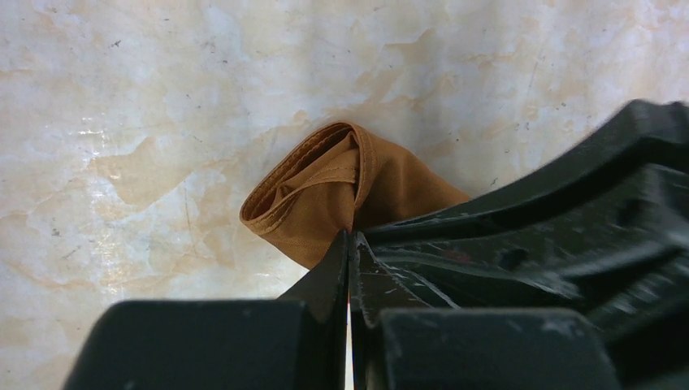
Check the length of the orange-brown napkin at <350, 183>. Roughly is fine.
Approx. 8 cm
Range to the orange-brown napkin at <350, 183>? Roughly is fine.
Approx. 15 cm
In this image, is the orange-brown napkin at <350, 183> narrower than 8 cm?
Yes
